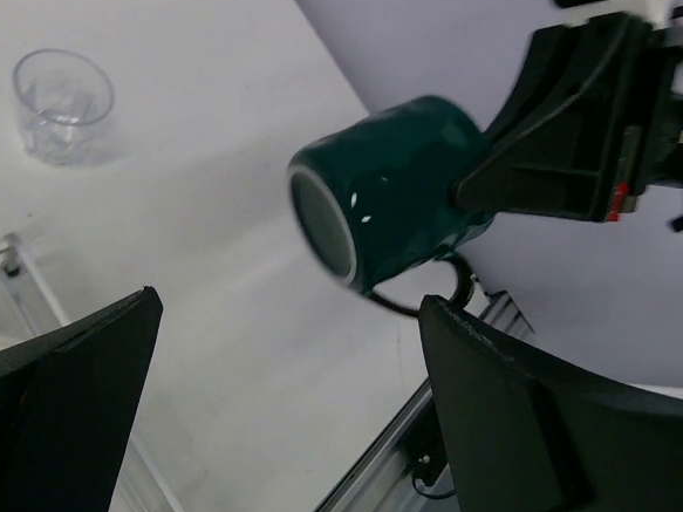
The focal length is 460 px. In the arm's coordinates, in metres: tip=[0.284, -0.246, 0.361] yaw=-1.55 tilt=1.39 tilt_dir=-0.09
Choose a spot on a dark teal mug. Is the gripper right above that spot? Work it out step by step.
Dark teal mug: pixel (376, 214)
Going straight down, the gripper lands at: (95, 415)
Error right in the image ≈ 0.056 m
Error up in the image ≈ 0.061 m
Image right, in the arm's axes = (cos(yaw), sin(yaw)) = (cos(-1.55), sin(-1.55)) = (0.021, -1.000)
Image up, in the arm's axes = (-sin(yaw), cos(yaw)) = (1.000, 0.021)
Move = error right × image right + error up × image up = 0.056 × (0.021, -1.000) + 0.061 × (1.000, 0.021) = (0.062, -0.055) m
New position = tip + move = (0.284, -0.246) + (0.062, -0.055) = (0.346, -0.301) m
Distance to move = √(0.062² + (-0.055)²) = 0.083 m
Lined up (within 0.02 m)? 0.083 ≥ 0.02, so no
